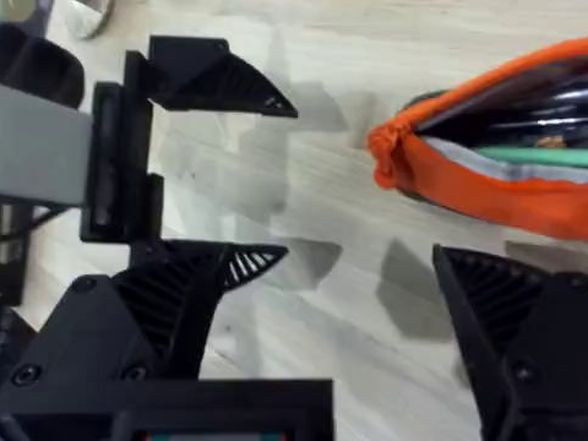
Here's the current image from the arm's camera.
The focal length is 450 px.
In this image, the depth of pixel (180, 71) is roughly 30 centimetres.
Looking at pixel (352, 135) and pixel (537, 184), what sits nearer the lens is pixel (537, 184).
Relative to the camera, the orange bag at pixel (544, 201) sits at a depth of 22 centimetres.
